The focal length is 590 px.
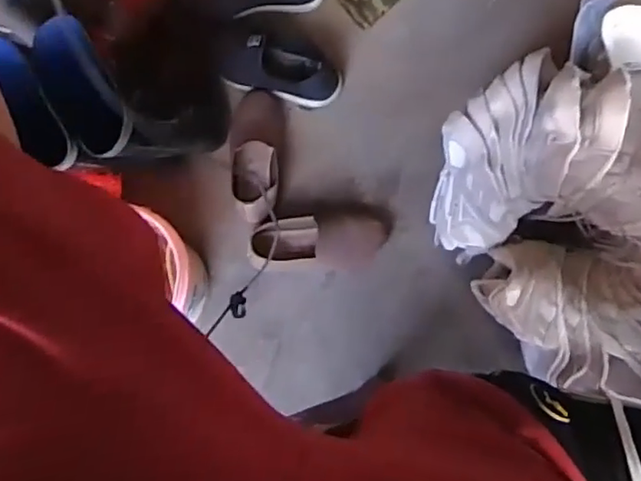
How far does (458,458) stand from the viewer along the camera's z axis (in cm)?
44.3

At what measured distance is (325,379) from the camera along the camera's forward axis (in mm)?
1076

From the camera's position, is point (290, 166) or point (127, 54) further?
point (127, 54)

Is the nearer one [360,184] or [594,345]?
[594,345]

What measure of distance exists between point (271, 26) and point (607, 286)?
0.827m

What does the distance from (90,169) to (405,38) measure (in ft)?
2.102

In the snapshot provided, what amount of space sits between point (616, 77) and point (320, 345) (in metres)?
0.646

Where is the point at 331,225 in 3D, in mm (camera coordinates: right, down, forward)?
(20, -26, 1043)

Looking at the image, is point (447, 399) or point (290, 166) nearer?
point (447, 399)

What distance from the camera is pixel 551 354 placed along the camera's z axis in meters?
0.911

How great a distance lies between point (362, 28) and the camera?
1.138 metres

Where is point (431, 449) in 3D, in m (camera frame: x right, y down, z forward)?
(0.083, 0.156, 0.442)

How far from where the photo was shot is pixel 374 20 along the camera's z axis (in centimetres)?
113.6

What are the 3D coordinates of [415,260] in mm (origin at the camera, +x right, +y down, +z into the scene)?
(175, 36, 1085)

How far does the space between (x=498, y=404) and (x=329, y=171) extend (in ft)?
2.397

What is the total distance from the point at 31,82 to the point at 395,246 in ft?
2.106

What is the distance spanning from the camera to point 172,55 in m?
1.346

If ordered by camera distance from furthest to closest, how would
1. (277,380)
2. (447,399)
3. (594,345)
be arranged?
(277,380) > (594,345) > (447,399)

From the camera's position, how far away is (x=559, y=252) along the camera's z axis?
926 millimetres

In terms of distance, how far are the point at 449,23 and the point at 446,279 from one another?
0.492 meters

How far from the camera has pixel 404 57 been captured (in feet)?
3.727

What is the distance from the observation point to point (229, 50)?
1.289 metres

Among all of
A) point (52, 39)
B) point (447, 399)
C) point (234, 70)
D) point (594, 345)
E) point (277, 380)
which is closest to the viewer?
point (447, 399)
